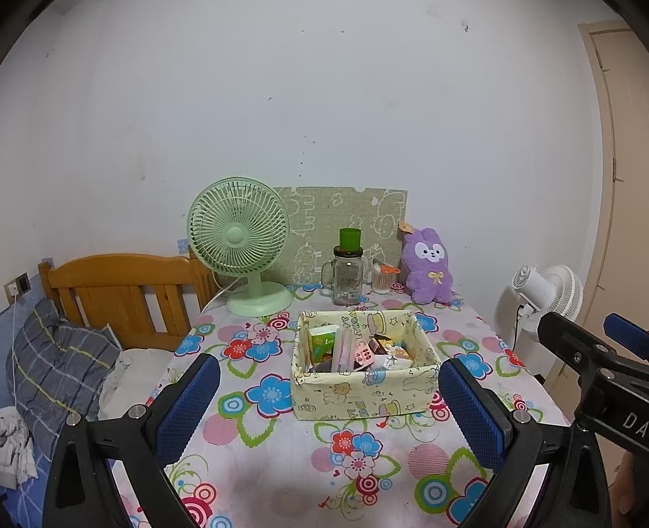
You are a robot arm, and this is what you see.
Is it the floral tablecloth at (281, 460) or the small toothpick holder at (382, 278) that's farther from the camera?
The small toothpick holder
Depth of the point at (365, 256) minus depth of the point at (147, 388)?
324 mm
Report the point-to-point distance between the floral tablecloth at (281, 460) and the green desk fan at (239, 242).
388 mm
Depth reading at the pale yellow fabric box at (363, 364)?
352 mm
How far off is the purple plush bunny at (429, 265) from whoever took this picture?
655 mm
